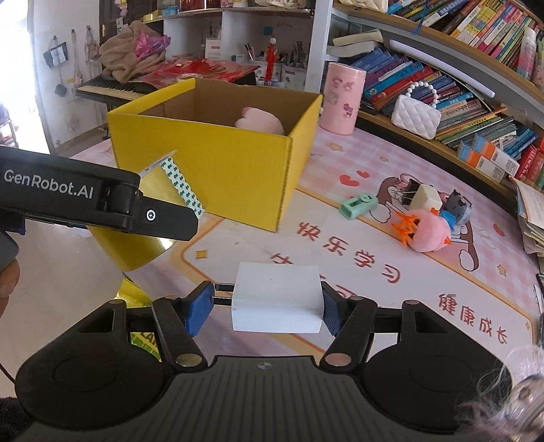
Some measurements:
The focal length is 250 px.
Where in the image do you see the pink tin, and how far from the camera (in cm)?

[342, 98], 48.7 centimetres

Where in the image do you see a white block, and how far from the camera (in cm)?

[277, 296], 11.8 centimetres

Point to a yellow cardboard box.

[211, 163]

